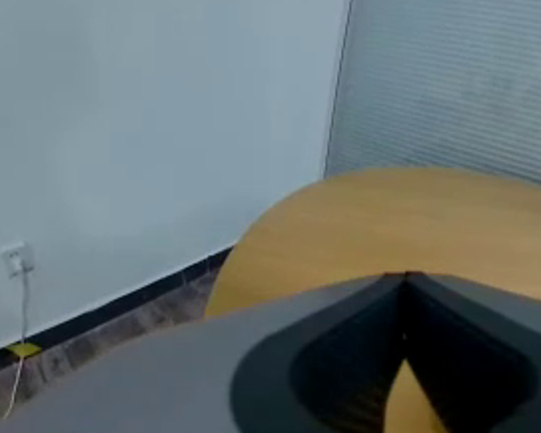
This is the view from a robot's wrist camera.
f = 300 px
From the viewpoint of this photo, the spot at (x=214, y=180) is 115.8 centimetres away.
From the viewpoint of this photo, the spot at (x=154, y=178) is 103.0 centimetres away.
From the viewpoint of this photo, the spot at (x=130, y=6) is 72.2 centimetres away.
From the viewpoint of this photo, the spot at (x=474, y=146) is 76.6 centimetres away.
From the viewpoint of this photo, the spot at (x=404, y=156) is 95.5 centimetres away.
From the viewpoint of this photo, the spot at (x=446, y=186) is 62.6 centimetres away.
